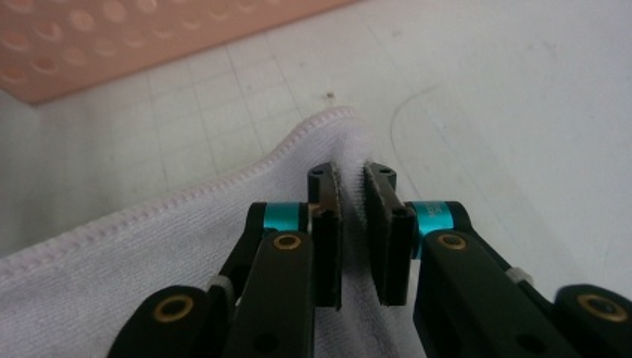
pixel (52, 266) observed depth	4.3 in
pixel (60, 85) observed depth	6.7 in
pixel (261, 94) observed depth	6.7 in
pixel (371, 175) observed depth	3.8 in
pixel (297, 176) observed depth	5.0 in
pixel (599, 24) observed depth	6.9 in
